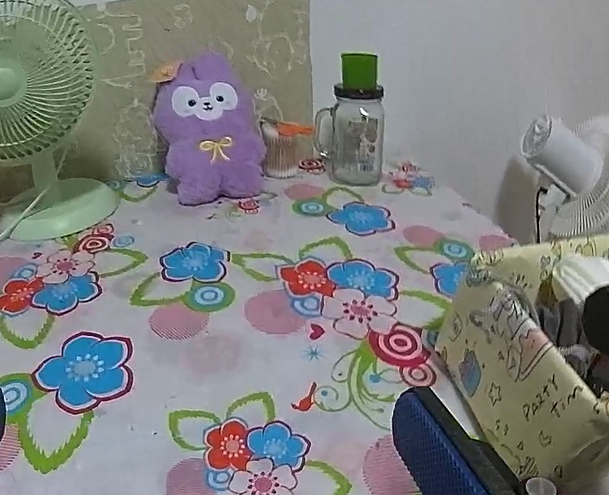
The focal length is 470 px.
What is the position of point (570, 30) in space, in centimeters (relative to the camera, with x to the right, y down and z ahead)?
(61.8, -45.9, 83.5)

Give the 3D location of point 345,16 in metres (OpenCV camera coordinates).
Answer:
(0.083, -0.371, 0.698)

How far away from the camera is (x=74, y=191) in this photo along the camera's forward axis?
59.8 centimetres

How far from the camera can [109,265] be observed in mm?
475

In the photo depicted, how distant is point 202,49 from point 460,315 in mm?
546

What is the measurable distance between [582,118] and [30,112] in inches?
43.82

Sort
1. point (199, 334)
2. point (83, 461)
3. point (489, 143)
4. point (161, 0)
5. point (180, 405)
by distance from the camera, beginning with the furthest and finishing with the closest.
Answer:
1. point (489, 143)
2. point (161, 0)
3. point (199, 334)
4. point (180, 405)
5. point (83, 461)

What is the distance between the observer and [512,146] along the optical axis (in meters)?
0.919

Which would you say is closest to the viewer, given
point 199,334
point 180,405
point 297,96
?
point 180,405

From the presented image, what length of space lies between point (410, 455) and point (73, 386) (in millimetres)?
300

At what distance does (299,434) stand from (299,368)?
0.214 ft

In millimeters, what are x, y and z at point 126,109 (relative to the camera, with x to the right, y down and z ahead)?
(-266, -215, 659)

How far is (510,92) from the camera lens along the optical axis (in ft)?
2.815

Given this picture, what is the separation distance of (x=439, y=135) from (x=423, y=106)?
0.069 m

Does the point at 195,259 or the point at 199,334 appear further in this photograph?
the point at 195,259

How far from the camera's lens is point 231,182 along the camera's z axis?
0.616 meters

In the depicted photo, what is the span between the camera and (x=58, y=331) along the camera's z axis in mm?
374

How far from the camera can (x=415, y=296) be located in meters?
0.442

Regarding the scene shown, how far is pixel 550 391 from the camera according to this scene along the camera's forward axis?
0.225m

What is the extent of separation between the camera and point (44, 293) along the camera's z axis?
1.377ft

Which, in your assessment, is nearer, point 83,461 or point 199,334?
point 83,461

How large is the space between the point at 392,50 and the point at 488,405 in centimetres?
63.4

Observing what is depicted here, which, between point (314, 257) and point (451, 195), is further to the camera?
point (451, 195)
